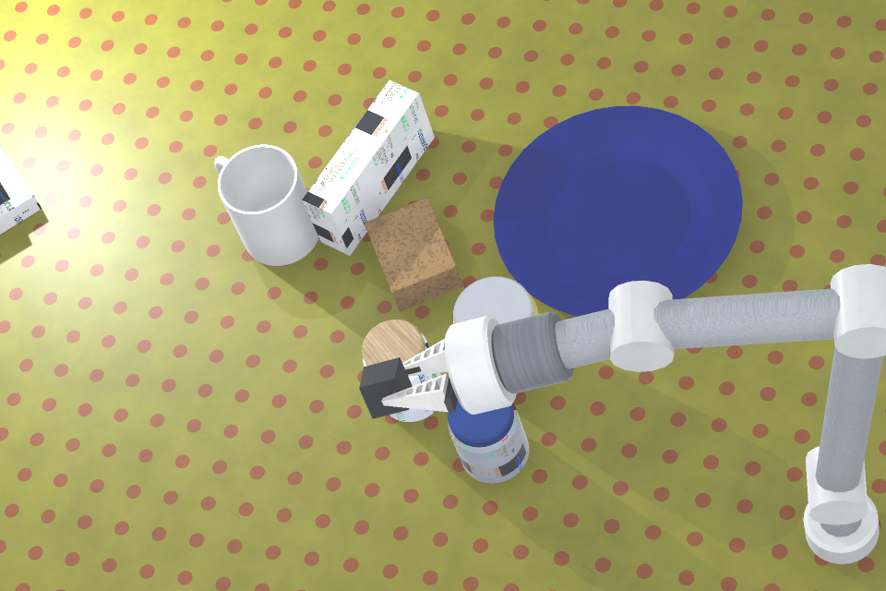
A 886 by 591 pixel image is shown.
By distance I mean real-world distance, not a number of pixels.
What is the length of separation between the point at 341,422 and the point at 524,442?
0.209 m

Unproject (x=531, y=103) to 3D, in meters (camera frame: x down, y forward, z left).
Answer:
(-0.212, 2.697, -0.098)

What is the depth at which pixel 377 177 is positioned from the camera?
2623mm

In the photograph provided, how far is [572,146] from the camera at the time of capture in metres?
2.644

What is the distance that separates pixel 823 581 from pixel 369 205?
64.7 cm

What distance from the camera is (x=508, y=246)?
101.94 inches

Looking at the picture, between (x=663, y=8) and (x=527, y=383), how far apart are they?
78.1 cm

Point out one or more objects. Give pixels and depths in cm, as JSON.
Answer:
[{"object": "mug", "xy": [260, 191], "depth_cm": 267.3}]

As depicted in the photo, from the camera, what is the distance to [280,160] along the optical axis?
2.618m

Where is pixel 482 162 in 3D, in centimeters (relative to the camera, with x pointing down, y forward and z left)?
(-14.7, 267.1, -4.3)

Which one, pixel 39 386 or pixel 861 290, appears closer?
pixel 861 290

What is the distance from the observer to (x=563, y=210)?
2616mm

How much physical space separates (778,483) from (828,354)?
152mm

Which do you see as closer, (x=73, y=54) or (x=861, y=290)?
(x=861, y=290)

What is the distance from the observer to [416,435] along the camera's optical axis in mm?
2518

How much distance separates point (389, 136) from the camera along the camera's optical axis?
8.549 ft

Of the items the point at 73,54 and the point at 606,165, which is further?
the point at 73,54

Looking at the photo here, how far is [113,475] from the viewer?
8.410 feet
